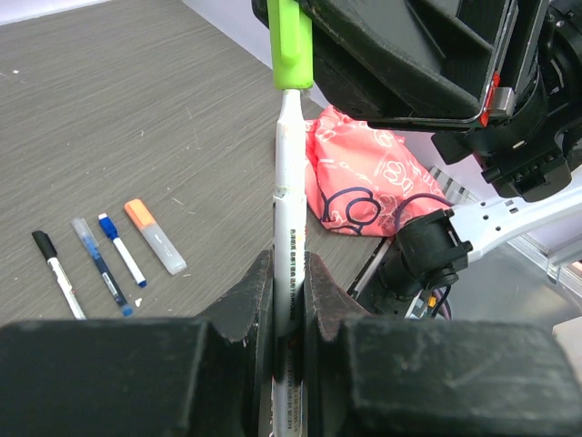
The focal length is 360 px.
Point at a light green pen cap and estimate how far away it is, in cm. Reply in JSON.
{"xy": [289, 25], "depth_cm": 9.0}
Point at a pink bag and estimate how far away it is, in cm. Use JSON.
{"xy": [362, 170], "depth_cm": 56.8}
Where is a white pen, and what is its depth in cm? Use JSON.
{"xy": [107, 227], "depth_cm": 44.3}
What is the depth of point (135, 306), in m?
0.413
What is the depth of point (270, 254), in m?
0.142
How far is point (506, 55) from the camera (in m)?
0.136
